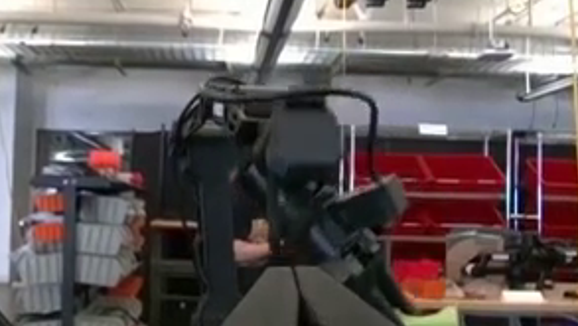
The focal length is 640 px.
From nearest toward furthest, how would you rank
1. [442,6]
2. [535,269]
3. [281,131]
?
1. [281,131]
2. [535,269]
3. [442,6]

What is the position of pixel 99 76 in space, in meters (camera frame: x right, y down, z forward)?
(-1.395, -0.636, 4.568)

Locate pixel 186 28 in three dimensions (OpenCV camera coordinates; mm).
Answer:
(-725, -935, 4420)

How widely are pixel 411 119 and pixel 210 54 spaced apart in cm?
147.5

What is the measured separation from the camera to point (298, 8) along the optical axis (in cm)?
354.9

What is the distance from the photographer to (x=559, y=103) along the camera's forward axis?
4.598 m

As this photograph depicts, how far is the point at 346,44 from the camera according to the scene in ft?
14.174

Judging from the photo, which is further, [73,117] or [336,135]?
[73,117]

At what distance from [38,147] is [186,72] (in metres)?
1.211

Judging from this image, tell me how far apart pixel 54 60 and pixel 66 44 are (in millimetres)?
221

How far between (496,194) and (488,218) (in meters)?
0.140

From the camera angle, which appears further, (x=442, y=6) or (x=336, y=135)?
(x=442, y=6)

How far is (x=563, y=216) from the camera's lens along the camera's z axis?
3.686 meters

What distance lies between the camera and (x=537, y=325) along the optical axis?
360.0 cm

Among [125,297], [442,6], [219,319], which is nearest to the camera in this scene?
[219,319]

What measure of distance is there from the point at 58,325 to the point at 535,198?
2.645 meters

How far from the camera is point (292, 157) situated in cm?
51.0

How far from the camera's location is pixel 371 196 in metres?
0.560

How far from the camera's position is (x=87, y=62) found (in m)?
4.533

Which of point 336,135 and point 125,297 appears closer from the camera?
point 336,135

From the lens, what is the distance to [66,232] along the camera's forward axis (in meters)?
2.485

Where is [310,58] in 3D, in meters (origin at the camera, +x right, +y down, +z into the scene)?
(0.136, -0.717, 4.442)

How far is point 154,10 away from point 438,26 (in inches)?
75.83
